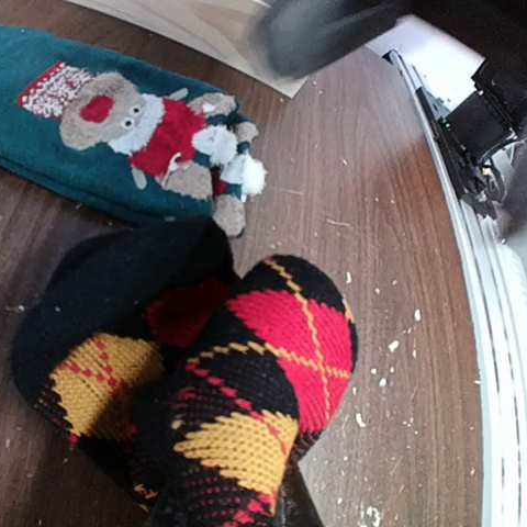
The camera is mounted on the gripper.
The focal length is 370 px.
Q1. Would 'it's to the left of the black argyle sock at (x=221, y=384)' be a correct hint for locating the dark teal sock at (x=2, y=122) in this photo?
A1. Yes.

Q2. To shift a digital zoom from framing the dark teal sock at (x=2, y=122) to framing the black argyle sock at (x=221, y=384), which horizontal direction must the view pan in the image, right or left?
A2. Right.

